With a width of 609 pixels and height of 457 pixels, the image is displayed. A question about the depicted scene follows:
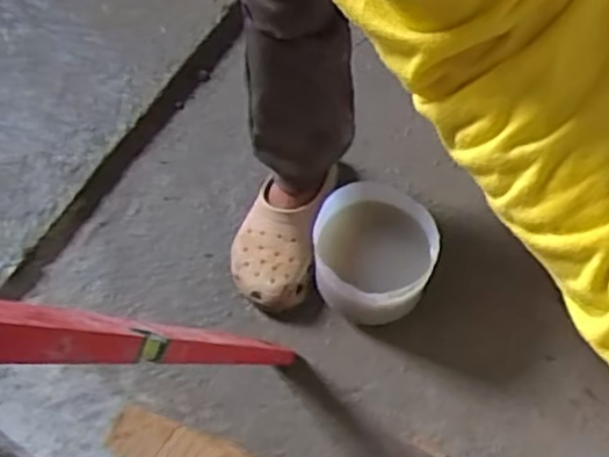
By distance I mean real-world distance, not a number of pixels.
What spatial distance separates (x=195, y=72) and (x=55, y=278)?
0.39 meters

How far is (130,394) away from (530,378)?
1.712ft

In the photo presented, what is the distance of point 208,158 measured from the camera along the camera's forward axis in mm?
1102

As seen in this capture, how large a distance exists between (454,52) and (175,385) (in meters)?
0.75

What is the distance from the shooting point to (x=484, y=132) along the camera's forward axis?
31.3cm

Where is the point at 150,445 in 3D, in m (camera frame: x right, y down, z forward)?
(-0.194, 0.274, 0.929)

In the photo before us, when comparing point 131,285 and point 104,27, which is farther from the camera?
point 104,27

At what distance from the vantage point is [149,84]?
1166 mm

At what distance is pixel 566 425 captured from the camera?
0.92 m

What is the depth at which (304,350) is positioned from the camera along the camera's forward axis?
94.9 cm

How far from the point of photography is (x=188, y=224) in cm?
106.7

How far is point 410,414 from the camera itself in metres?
0.93

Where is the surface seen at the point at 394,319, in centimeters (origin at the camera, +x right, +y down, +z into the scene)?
(12.2, 12.2, 97.5)

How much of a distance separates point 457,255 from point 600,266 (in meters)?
0.72

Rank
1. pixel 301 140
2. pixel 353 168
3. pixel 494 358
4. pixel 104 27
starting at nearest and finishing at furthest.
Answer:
1. pixel 301 140
2. pixel 494 358
3. pixel 353 168
4. pixel 104 27

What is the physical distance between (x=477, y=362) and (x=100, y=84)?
70.7 cm

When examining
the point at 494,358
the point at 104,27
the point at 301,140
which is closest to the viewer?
the point at 301,140

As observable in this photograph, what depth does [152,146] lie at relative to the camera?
112.1 centimetres

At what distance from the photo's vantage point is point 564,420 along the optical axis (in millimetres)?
920

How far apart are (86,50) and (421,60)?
3.284ft

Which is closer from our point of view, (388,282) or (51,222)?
(388,282)

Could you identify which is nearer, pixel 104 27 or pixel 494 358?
pixel 494 358

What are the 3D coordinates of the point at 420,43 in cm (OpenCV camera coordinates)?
(4.9, -7.8, 30.3)
